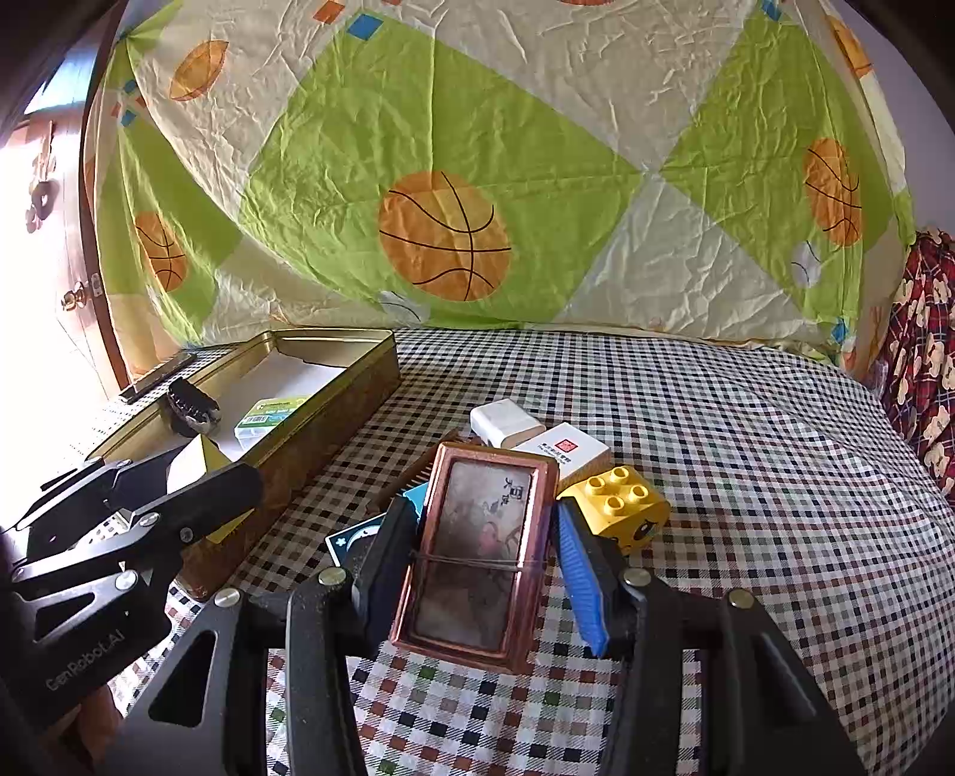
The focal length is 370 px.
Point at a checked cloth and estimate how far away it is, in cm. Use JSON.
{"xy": [791, 483], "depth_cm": 20.0}
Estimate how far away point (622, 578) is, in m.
0.075
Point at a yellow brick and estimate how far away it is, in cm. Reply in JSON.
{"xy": [621, 507], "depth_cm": 15.5}
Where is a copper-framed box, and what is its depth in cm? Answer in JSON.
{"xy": [436, 575], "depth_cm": 10.5}
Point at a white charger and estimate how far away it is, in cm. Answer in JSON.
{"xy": [502, 424], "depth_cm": 25.4}
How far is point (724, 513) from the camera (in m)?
0.190
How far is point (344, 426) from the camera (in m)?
0.272
